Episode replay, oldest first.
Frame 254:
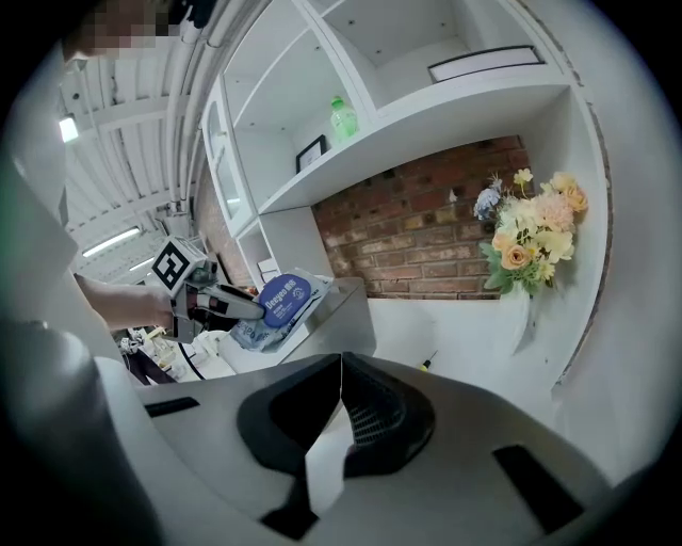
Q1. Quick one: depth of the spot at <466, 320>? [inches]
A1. 16.4

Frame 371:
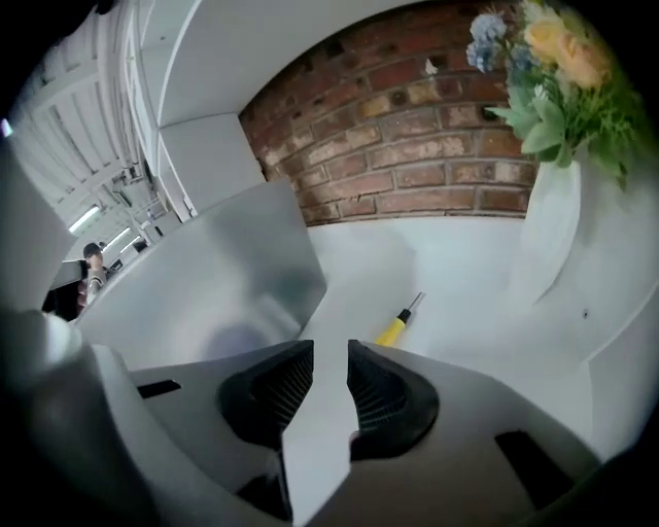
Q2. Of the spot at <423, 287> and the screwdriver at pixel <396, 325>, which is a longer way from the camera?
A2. spot at <423, 287>

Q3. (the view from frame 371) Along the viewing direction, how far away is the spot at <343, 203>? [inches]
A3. 17.5

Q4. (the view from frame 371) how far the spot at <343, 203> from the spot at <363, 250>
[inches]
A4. 6.5

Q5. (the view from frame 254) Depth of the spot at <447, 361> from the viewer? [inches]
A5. 13.4

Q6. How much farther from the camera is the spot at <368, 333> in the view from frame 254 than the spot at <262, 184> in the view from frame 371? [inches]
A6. 10.2

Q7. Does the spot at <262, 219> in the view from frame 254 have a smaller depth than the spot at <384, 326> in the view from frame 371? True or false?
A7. False.

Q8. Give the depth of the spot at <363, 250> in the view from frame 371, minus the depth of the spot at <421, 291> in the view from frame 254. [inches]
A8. -7.1

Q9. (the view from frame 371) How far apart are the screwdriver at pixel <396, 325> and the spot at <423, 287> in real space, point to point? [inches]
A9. 3.6

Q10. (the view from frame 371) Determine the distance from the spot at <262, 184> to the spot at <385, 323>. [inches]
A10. 10.2

